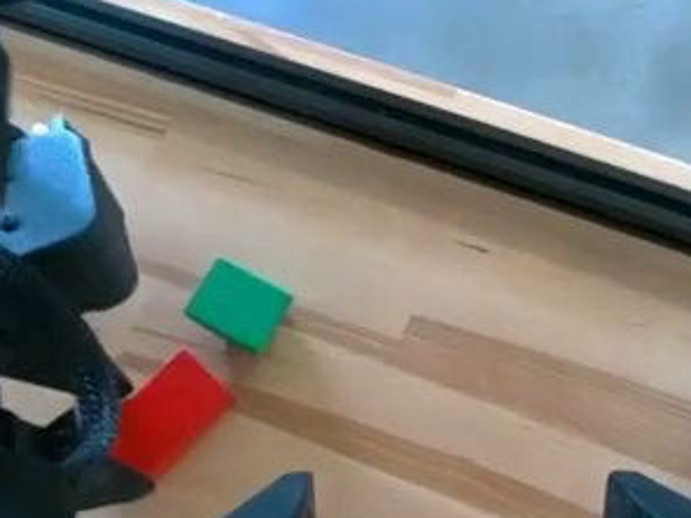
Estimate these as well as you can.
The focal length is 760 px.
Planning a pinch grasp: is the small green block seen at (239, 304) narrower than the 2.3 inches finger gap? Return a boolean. true
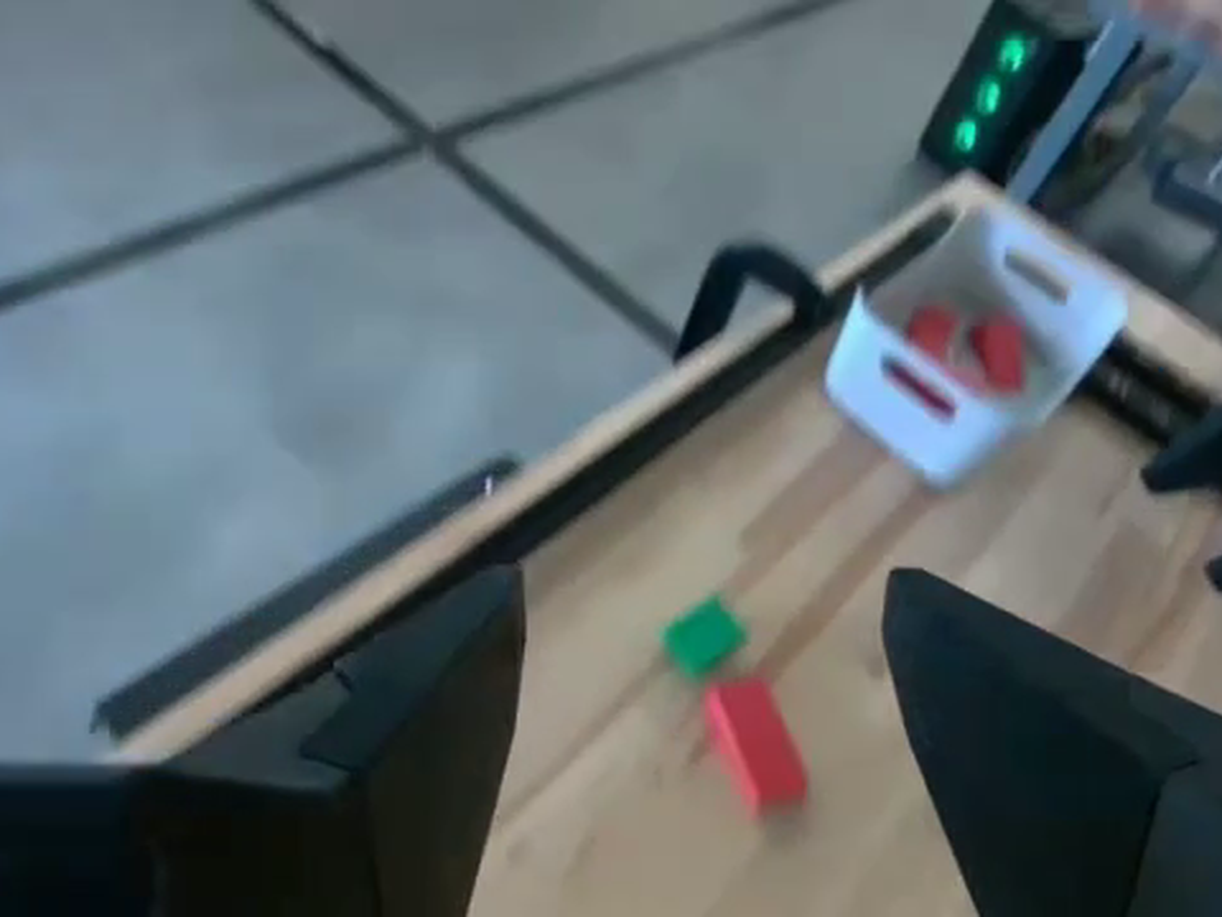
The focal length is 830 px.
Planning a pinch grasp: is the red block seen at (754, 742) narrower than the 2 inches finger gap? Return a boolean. true
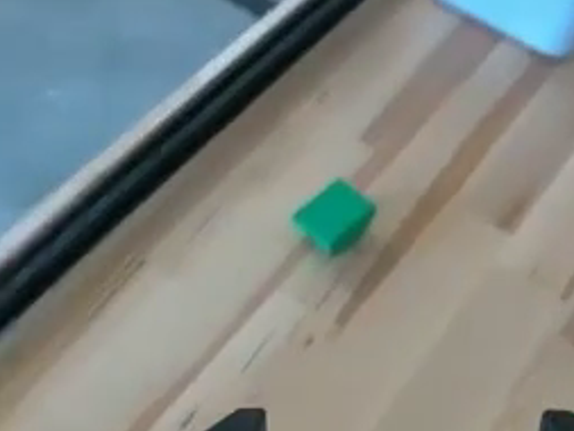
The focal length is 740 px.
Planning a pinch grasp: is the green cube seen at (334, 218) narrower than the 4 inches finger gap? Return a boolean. true
